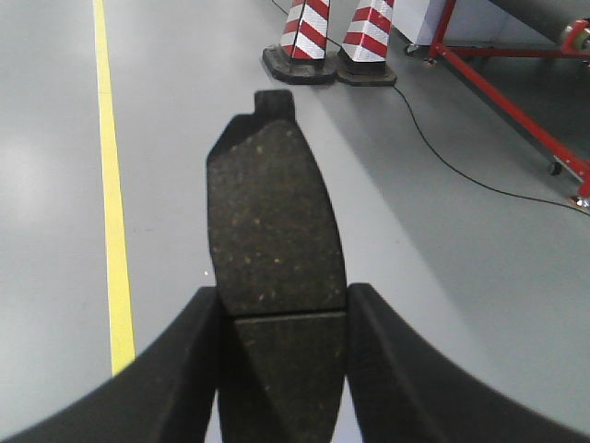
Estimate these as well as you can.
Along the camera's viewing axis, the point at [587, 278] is 65.0 inches out.
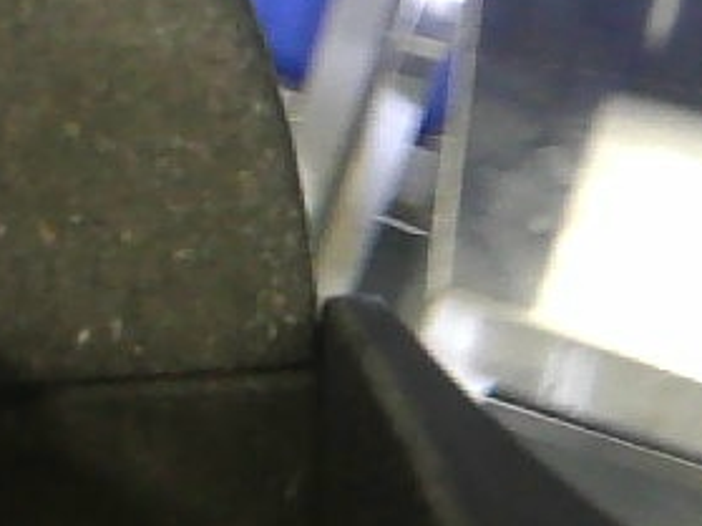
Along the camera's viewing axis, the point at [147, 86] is 4.5 inches out.
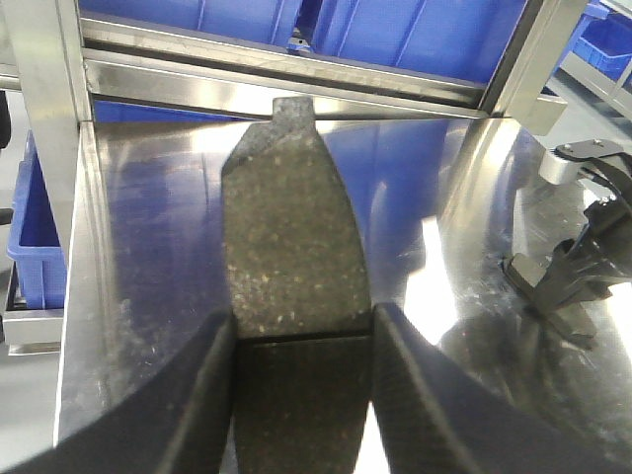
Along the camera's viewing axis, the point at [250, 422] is 4.6 inches out.
